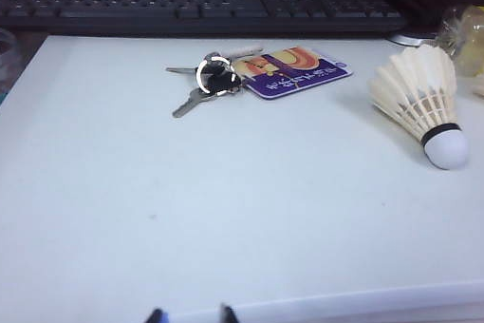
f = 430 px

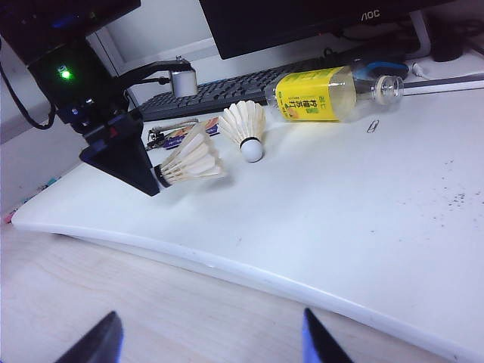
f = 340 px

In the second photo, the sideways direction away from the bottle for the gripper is left.
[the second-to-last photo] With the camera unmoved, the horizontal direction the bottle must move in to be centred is left.
